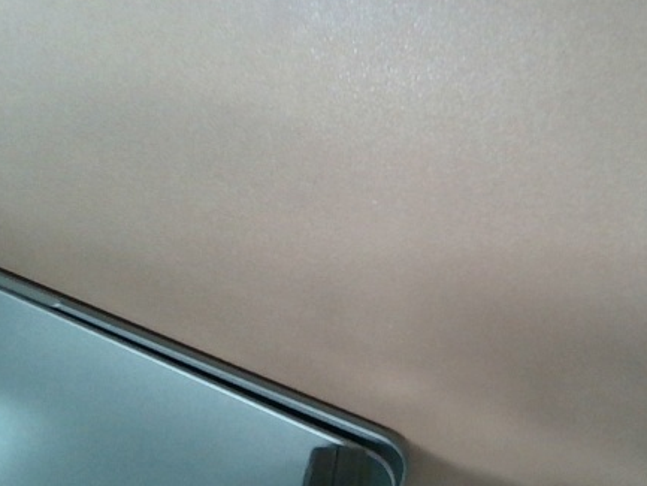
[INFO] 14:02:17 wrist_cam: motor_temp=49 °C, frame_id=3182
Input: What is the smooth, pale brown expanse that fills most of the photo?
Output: A plain, flat surface.
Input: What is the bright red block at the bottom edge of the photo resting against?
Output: The block is black, not red; it appears against a flat, grey object.
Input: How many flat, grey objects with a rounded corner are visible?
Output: One.
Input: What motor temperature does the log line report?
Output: The log line reports a motor temperature of 49 °C.
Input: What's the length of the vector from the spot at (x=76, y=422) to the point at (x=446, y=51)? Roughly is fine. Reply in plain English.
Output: Straight line: 168 millimeters.
